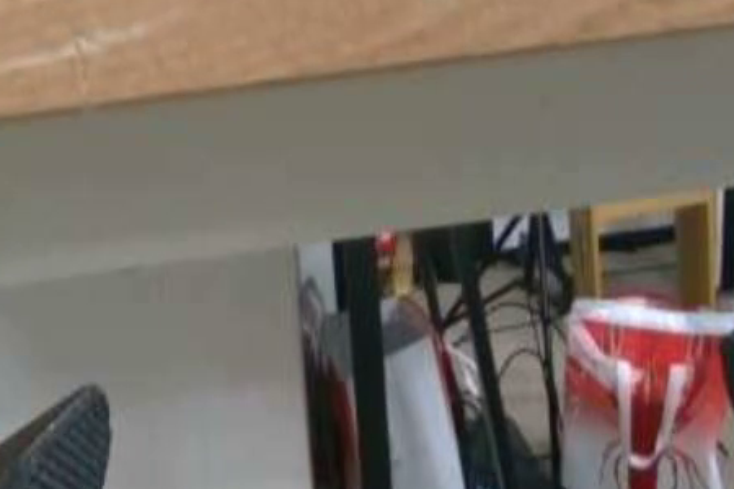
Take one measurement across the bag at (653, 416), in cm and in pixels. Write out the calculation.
Real span ≈ 25.7 cm
Endpoints: (565, 410), (723, 421)
Span in the image = √((723 − 565)² + (421 − 410)²) = 158 px
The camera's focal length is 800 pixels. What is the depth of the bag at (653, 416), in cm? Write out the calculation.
Depth = focal length × real span ÷ span in the image = 800 × 25.7 ÷ 158 = 130.1 cm
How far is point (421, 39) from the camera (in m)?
0.173
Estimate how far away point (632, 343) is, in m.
1.368
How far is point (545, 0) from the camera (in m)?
0.173
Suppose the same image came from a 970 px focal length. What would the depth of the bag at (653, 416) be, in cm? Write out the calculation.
Depth = focal length × real span ÷ span in the image = 970 × 25.7 ÷ 158 = 157.8 cm
